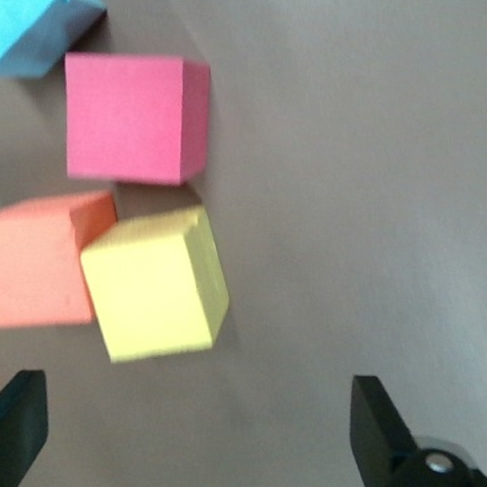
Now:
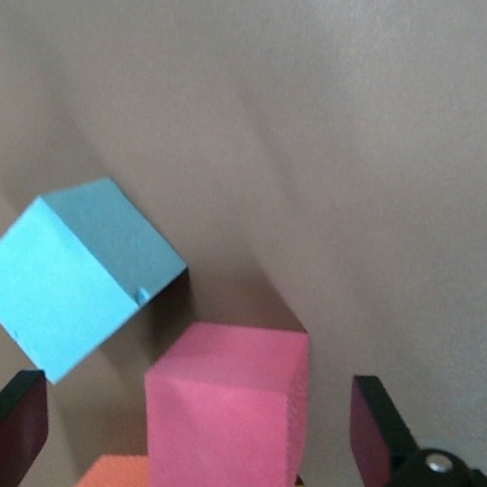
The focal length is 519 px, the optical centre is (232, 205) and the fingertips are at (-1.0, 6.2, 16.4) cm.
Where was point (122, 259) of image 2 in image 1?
out of view
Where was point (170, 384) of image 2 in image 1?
[87, 62]
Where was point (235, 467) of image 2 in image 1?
[140, 128]
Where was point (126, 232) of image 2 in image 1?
out of view
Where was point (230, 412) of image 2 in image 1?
[137, 79]
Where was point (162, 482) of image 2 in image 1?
[77, 151]
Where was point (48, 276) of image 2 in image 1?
out of view
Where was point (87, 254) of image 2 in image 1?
out of view
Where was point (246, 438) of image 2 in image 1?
[149, 100]
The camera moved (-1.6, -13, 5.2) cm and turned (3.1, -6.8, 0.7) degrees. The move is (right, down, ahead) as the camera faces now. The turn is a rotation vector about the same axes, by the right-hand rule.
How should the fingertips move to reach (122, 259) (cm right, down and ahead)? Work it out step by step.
Same point in image 1: out of view, so can't triangulate
Estimated depth ≈ 22.4 cm
Right of the camera = (x - centre x) × depth / focal length = (122 - 232) × 22.4 / 519 = -4.7 cm
Down from the camera = (y - centre y) × depth / focal length = (259 - 205) × 22.4 / 519 = 2.3 cm
Offset = (right, down, depth) - fingertips = (-4.7, 2.3, 22.4) - (-1.0, 6.2, 16.4) = (-3.7, -3.9, 6.0) cm
Between the fingers? no
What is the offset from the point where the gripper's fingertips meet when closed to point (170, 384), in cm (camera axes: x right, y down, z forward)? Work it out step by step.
Same point in image 1: (87, 62)
Lens distortion: small
With the camera's turn undone = (87, 62) rotated by (-3.1, 6.8, -0.7) degrees = (152, 96)
Shift in y = 96 - 384 = -288 px
Pixels from centre = 96 - 205 = -109 px
Depth = (focal length × move down - pixels from centre × move ahead) / shift = (519 × (-13) - (-109) × 5.2) / (-288) = (-6747 - (-566.8)) / (-288) = -6180.2 / (-288) = 21.5 cm
Right of the camera = (x - centre x) × depth / focal length = (170 - 232) × 21.5 / 519 = -2.6 cm
Down from the camera = (y - centre y) × depth / focal length = (384 - 205) × 21.5 / 519 = 7.4 cm
Offset = (right, down, depth) - fingertips = (-2.6, 7.4, 21.5) - (-1.0, 6.2, 16.4) = (-1.6, 1.2, 5.1) cm
Between the fingers? no
